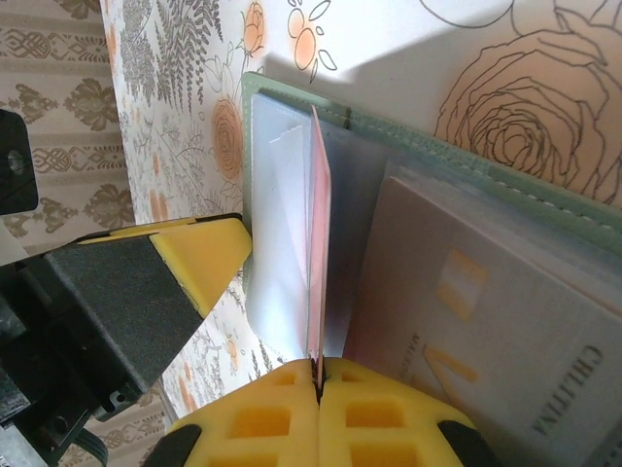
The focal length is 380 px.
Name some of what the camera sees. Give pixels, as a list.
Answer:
- red card (318,233)

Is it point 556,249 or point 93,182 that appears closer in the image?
point 556,249

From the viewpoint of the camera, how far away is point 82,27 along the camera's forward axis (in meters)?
0.493

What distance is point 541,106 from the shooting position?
0.066 meters

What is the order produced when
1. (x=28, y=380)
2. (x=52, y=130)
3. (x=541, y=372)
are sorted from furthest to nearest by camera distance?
(x=52, y=130)
(x=28, y=380)
(x=541, y=372)

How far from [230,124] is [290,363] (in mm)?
129

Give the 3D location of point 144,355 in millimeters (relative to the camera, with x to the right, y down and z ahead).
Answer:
(-59, 43, 132)

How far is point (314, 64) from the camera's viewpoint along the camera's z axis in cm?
11.8

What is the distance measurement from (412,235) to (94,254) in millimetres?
105

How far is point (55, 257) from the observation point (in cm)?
12.5

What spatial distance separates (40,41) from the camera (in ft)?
1.548

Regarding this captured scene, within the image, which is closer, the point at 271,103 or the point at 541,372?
the point at 541,372

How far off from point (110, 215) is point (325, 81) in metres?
0.516

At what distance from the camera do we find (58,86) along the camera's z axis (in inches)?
19.18

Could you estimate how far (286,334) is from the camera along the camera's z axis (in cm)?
14.4

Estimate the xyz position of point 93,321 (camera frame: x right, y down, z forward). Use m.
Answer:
(-0.075, 0.030, 0.128)

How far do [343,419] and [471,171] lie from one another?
0.053 metres

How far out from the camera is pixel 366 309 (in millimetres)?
99
